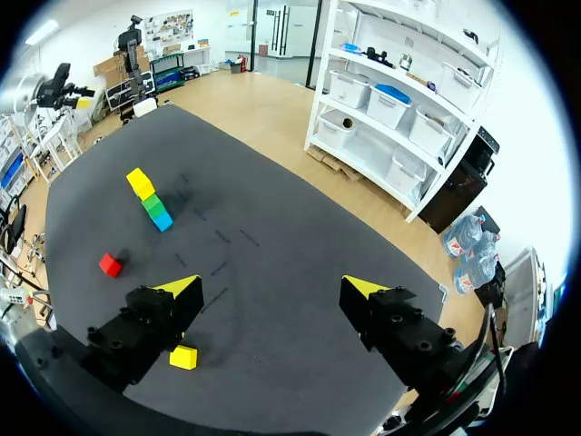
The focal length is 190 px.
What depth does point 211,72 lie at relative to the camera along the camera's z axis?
3179 millimetres

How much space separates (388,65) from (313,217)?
4.619ft

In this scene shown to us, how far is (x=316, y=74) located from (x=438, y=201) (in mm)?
2827

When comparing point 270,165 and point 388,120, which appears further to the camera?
point 388,120

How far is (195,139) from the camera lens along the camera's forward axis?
1.610ft

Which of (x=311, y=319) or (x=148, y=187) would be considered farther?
(x=148, y=187)

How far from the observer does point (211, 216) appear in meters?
0.344

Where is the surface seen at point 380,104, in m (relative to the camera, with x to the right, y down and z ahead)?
(0.670, -0.704, 0.989)

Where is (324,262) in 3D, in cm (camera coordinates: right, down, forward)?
(7.7, 8.4, 31.0)

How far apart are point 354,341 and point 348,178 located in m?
1.440

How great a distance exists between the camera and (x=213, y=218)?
0.343 meters

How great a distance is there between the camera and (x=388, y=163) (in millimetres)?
1412

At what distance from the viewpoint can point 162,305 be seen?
0.200ft

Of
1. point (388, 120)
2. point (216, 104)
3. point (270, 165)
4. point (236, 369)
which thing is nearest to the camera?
point (236, 369)

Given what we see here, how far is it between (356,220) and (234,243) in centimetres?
24.1

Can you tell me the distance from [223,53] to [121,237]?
4.653 meters

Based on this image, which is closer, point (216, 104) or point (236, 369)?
point (236, 369)

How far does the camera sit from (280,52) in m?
2.926

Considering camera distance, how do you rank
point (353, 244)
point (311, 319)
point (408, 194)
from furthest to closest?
1. point (408, 194)
2. point (353, 244)
3. point (311, 319)

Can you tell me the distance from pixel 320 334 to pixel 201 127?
24.43 inches

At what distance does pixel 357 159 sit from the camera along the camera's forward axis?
1413 mm

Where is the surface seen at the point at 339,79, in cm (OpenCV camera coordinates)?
(41.8, -92.1, 105.5)

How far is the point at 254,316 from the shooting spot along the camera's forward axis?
0.818ft
